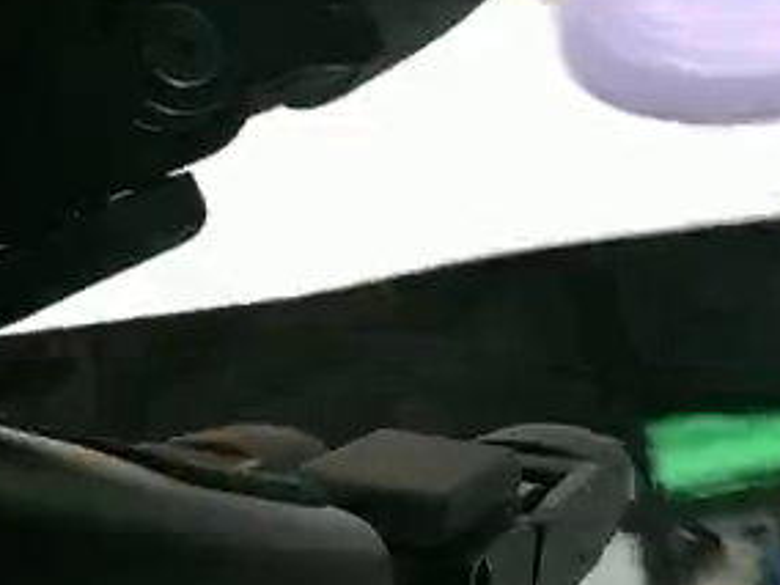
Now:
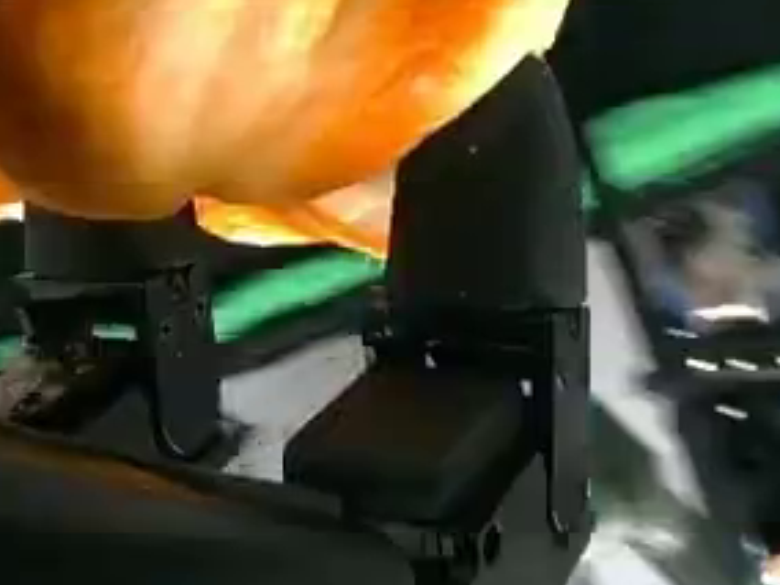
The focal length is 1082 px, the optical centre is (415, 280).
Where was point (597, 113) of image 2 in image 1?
[657, 417]
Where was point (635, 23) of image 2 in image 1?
[701, 346]
